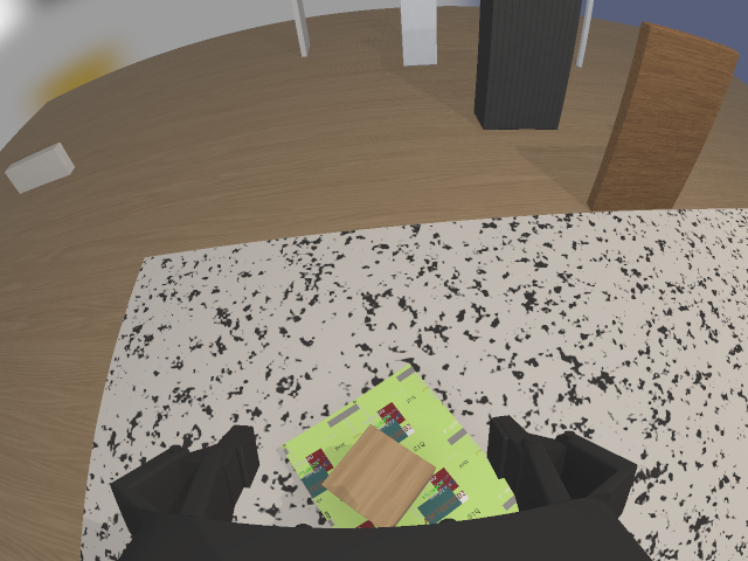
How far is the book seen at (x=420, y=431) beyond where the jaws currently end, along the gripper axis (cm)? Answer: 15.1 cm.
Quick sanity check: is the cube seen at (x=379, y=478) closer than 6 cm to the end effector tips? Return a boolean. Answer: False
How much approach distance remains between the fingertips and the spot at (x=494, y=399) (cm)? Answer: 17.4 cm.
